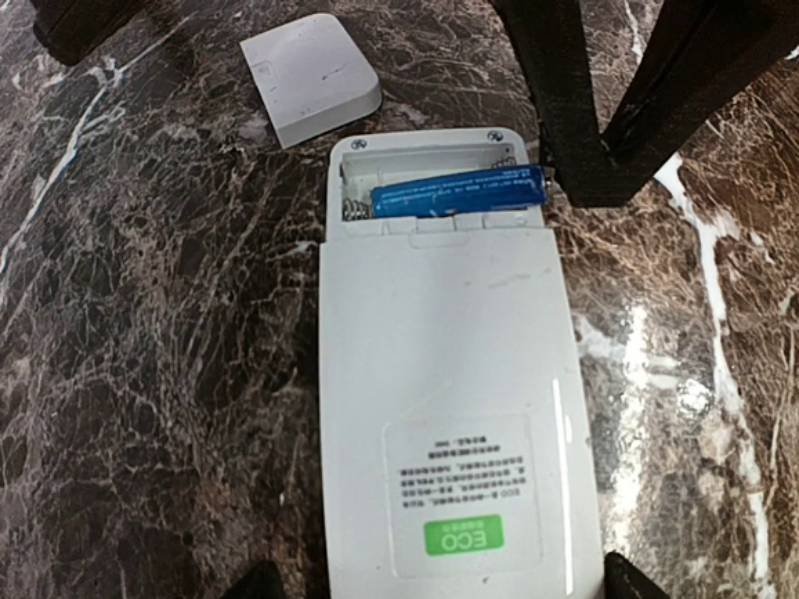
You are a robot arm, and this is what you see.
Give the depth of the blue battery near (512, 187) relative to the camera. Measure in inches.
4.1
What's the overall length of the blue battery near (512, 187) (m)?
0.041
